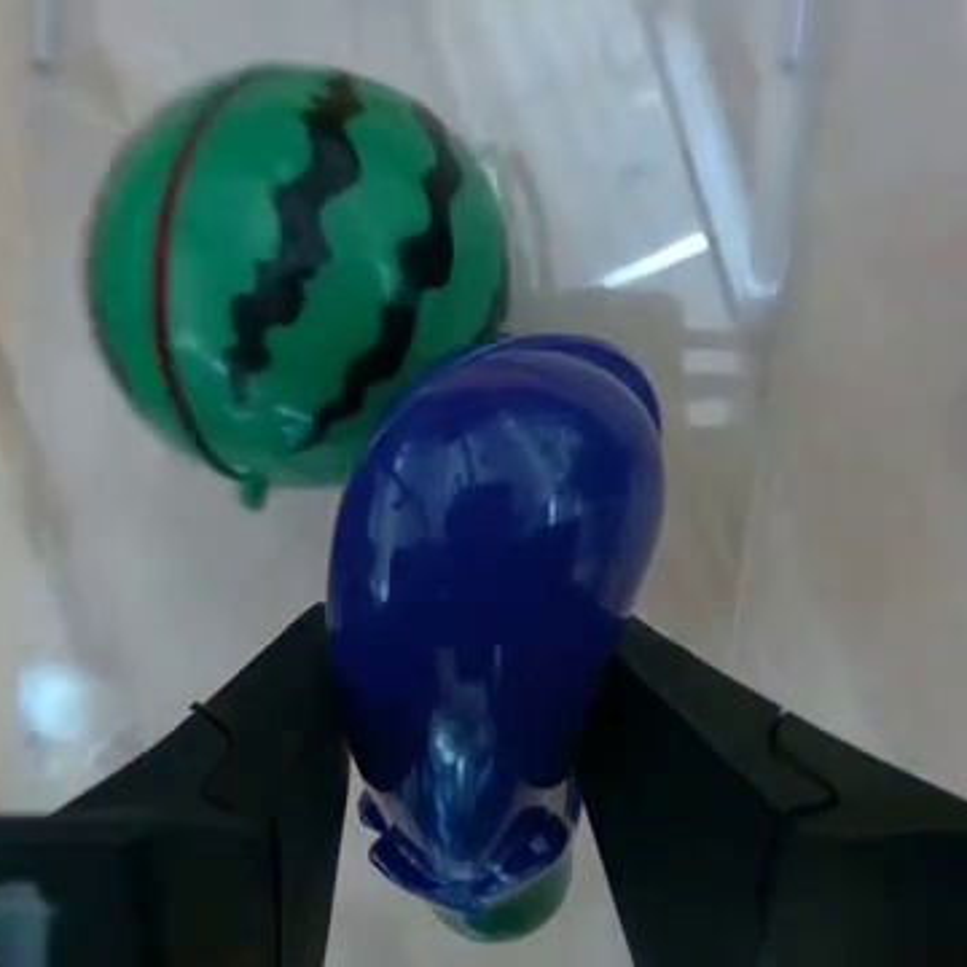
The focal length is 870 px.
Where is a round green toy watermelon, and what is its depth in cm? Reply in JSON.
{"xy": [294, 232], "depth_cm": 10.6}
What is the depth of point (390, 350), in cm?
11.2
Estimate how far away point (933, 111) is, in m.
0.14
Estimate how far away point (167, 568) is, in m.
0.18
